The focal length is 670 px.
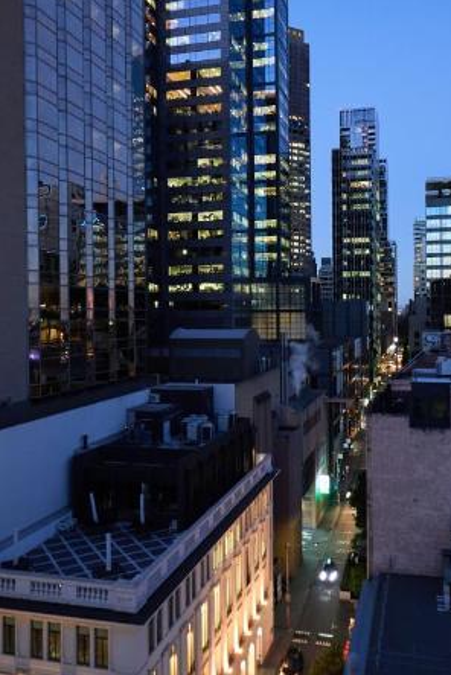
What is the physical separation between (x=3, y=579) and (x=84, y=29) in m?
45.7

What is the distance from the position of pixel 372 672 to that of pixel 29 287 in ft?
117

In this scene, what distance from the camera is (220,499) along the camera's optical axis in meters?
48.3

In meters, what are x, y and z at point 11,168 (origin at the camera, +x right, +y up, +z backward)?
(-15.56, 12.43, -49.76)

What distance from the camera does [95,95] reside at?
6039 centimetres

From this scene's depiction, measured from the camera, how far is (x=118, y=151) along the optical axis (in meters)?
65.2

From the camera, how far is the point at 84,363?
187ft

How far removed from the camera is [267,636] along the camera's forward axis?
54.9m

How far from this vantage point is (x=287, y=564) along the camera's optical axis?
221 ft

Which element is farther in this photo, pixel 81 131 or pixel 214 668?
pixel 81 131

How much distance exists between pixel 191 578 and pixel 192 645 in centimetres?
384

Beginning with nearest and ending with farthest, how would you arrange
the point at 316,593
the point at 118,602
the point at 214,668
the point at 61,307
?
1. the point at 118,602
2. the point at 214,668
3. the point at 61,307
4. the point at 316,593

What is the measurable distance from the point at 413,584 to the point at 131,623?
16.2 metres

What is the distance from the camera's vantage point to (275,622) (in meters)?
59.3

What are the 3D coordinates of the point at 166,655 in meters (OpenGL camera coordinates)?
(-2.86, -15.82, -34.42)

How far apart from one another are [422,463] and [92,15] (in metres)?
47.5

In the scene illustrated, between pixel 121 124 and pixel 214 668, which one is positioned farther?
pixel 121 124

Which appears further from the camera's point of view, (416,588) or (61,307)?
(61,307)

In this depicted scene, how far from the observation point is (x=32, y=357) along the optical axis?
50.8 m

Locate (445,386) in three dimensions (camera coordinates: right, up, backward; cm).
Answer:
(1298, -282, -3912)

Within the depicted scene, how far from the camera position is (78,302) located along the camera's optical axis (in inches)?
2233

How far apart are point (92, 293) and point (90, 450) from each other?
1462 cm

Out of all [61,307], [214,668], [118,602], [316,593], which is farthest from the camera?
[316,593]
